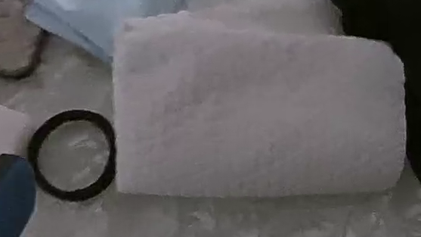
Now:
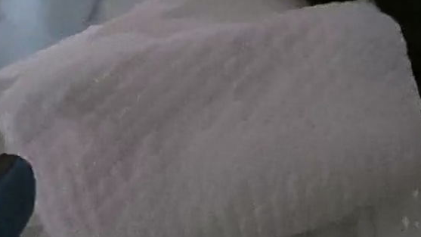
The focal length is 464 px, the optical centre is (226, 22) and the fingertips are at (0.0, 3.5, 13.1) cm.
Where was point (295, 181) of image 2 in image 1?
[305, 150]
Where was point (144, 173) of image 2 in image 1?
[204, 117]
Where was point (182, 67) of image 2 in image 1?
[246, 53]
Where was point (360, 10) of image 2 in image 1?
[380, 47]
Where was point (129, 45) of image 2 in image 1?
[213, 28]
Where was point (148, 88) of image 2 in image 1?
[221, 60]
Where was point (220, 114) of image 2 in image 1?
[264, 92]
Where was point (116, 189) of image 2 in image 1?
[181, 123]
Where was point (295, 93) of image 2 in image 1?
[319, 92]
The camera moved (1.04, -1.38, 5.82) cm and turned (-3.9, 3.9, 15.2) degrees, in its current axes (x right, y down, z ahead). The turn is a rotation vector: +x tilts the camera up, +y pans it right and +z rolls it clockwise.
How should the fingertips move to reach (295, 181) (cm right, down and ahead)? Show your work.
In image 1: (305, 150)
Lens distortion: significant, but it mostly cancels in the depth
Corrected for the turn = (305, 150) rotated by (3.9, -3.9, -15.2) degrees = (298, 95)
Shift in y = 95 - 181 = -86 px
Pixels from centre = 95 - 22 = 73 px
Depth = (focal length * move down - pixels from centre * move ahead) / shift = (464 * (-1.38) - 73 * 5.82) / (-86) = (-640.32 - 424.86) / (-86) = -1065.18 / (-86) = 12.4 cm
Right of the camera: about 1.9 cm
Down from the camera: about 4.4 cm
Offset = (right, down, depth) - fingertips = (1.9, 4.4, 12.4) - (0.0, 3.5, 13.1) = (1.9, 0.9, -0.7) cm
Would the fingertips close on that exact spot? yes
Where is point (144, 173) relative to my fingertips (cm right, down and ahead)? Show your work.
In image 1: (204, 117)
Lens distortion: small
Corrected for the turn = (204, 117) rotated by (3.9, -3.9, -15.2) degrees = (194, 92)
Shift in y = 92 - 173 = -81 px
Pixels from centre = 92 - 22 = 70 px
Depth = (focal length * move down - pixels from centre * move ahead) / shift = (464 * (-1.38) - 70 * 5.82) / (-81) = (-640.32 - 407.4) / (-81) = -1047.72 / (-81) = 12.9 cm
Right of the camera: about -2.4 cm
Down from the camera: about 4.4 cm
Offset = (right, down, depth) - fingertips = (-2.4, 4.4, 12.9) - (0.0, 3.5, 13.1) = (-2.4, 0.9, -0.2) cm
Would the fingertips close on that exact spot? maybe
